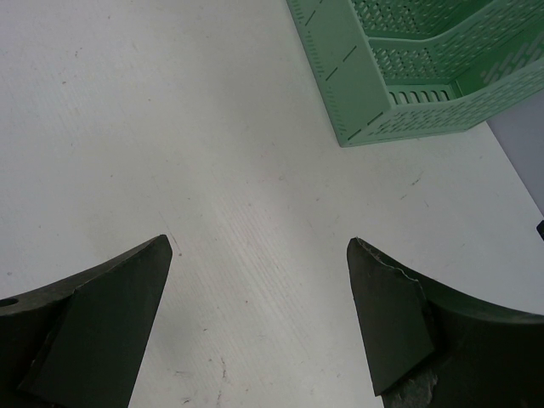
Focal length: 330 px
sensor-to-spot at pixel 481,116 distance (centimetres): 46.0
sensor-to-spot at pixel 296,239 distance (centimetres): 34.0
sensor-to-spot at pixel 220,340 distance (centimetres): 28.1
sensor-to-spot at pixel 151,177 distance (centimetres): 29.9
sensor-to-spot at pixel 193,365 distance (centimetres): 26.7
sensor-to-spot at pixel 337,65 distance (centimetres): 38.2
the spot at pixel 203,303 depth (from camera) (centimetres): 28.5
